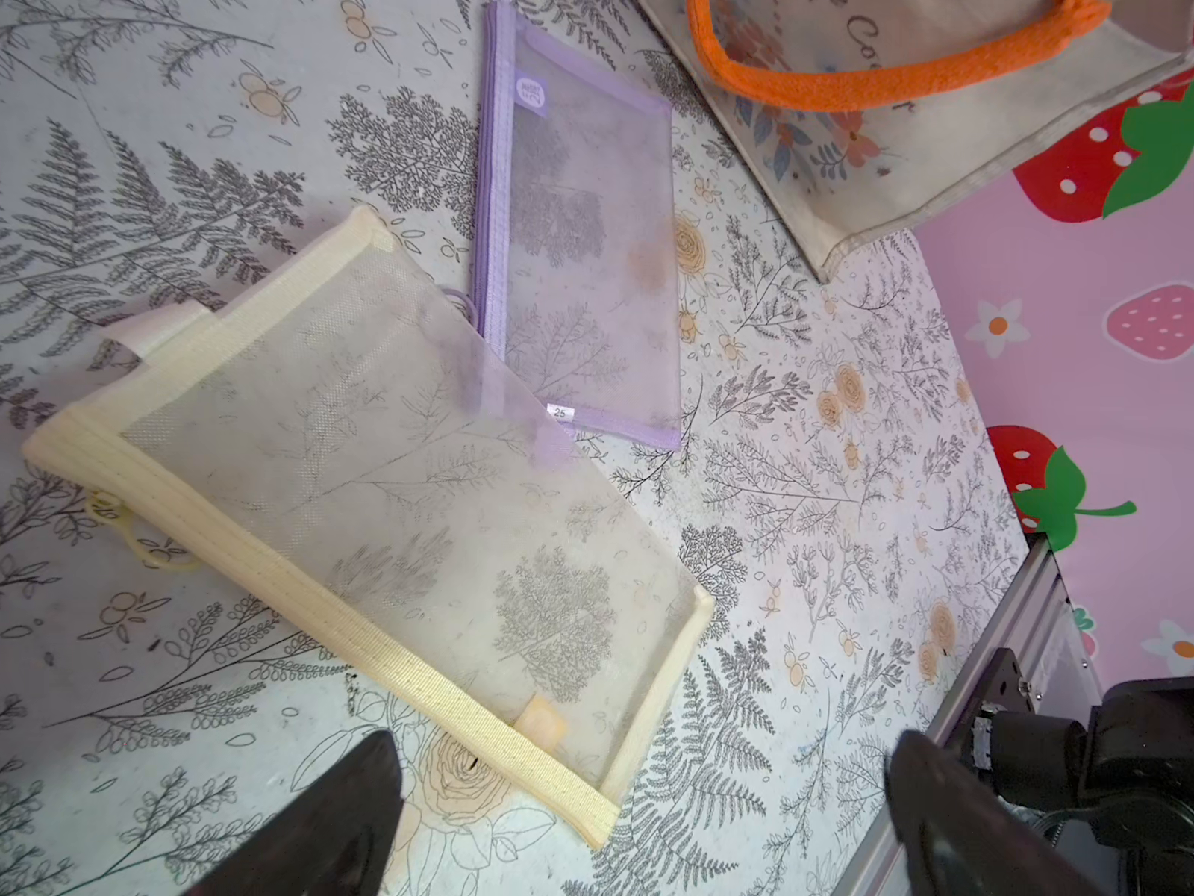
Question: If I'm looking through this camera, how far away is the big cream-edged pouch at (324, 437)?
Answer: approx. 7.2in

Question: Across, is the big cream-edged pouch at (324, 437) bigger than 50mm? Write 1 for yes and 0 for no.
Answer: 1

